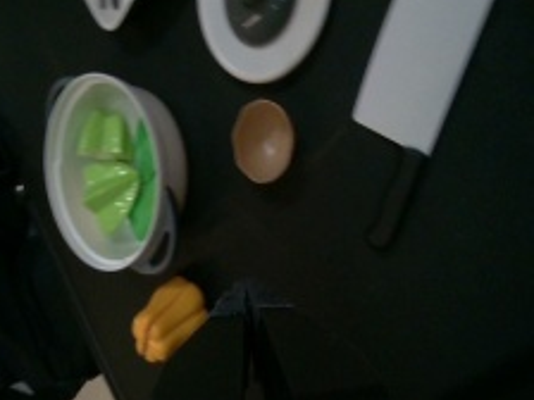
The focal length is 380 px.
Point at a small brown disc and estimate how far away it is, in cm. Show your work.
Position in the image: (265, 141)
Endpoints: (232, 142), (294, 142)
Apparent size = 294 − 232 = 62 px
Actual size ≈ 4.6 cm
Depth = focal length × actual size / apparent size = 380 × 4.6 / 62 = 28.2 cm
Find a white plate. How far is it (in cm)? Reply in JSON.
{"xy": [265, 8], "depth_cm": 26.7}
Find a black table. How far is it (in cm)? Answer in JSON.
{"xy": [399, 308], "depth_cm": 27.0}
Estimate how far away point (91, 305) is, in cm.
41.2
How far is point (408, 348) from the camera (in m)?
0.270
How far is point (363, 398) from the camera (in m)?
0.074
